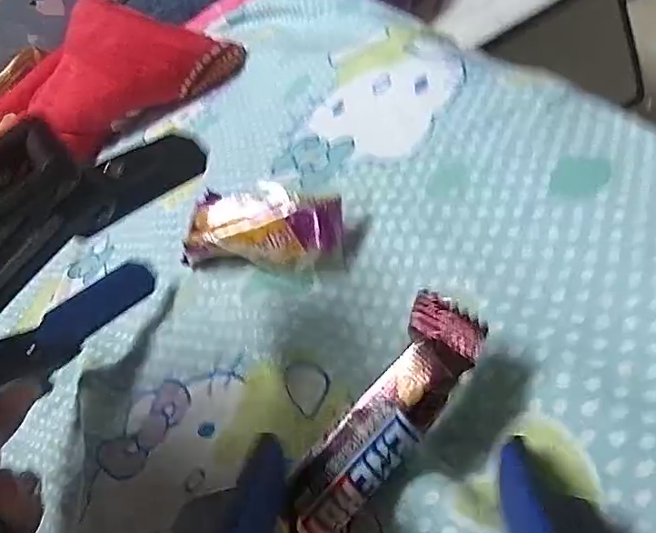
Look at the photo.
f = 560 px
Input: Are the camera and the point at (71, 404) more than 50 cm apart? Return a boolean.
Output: False
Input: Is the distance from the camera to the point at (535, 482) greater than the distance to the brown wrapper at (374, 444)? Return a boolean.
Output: False
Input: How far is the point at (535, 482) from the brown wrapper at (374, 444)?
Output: Approximately 3.7 cm.
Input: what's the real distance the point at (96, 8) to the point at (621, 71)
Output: Approximately 65.8 cm.
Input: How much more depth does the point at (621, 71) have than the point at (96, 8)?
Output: Approximately 26.9 cm.
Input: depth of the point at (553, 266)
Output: Approximately 14.4 cm.
